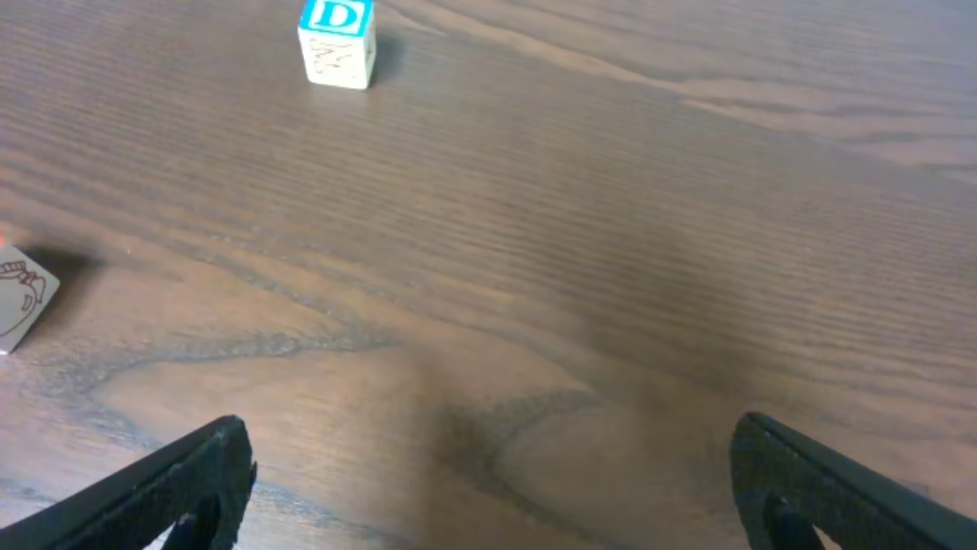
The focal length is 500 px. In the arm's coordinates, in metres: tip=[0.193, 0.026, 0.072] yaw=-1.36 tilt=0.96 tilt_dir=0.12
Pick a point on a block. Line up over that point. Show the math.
Block: at (338, 23)
Where the gripper would land: (452, 500)
Offset right in the image ≈ -0.062 m
Offset up in the image ≈ 0.192 m
Image right, in the arm's axes = (cos(yaw), sin(yaw)) = (cos(-1.36), sin(-1.36)) = (0.209, -0.978)
Image up, in the arm's axes = (-sin(yaw), cos(yaw)) = (0.978, 0.209)
Move = offset right * image right + offset up * image up = -0.062 * (0.209, -0.978) + 0.192 * (0.978, 0.209) = (0.175, 0.101) m
Goal = tip + move = (0.193, 0.026) + (0.175, 0.101) = (0.368, 0.127) m
Length of the move = sqrt(0.175^2 + 0.101^2) = 0.202 m
Already lined up (within 0.02 m)? 0.202 >= 0.02, so no
